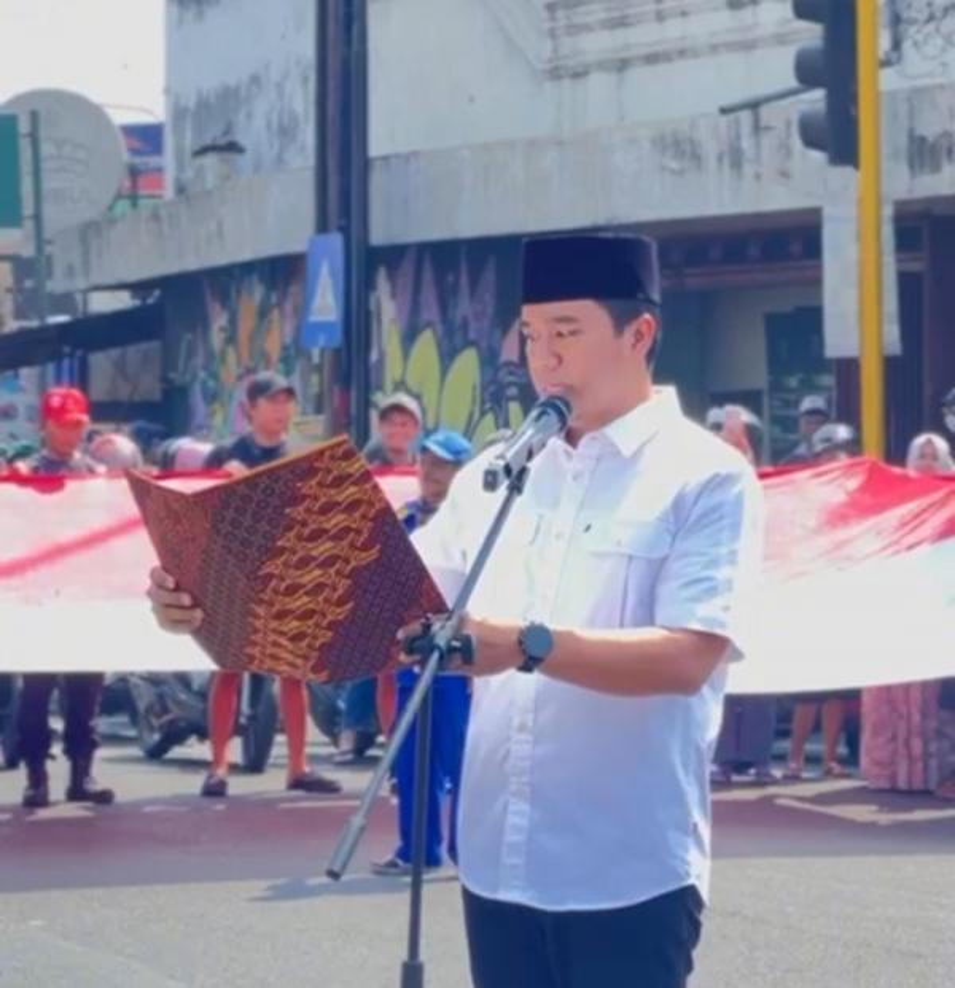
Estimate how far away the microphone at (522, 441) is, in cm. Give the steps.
Edge pixels: (564, 398), (486, 492)
Physical size across the line of sight ≈ 19.0 cm
Apparent size = √((564 - 486)² + (492 - 398)²) = 122 px
Focal length ≈ 2960 px
Distance from the camera = focal length × physical size / apparent size = 2960 × 19.0 / 122 = 461.0 cm
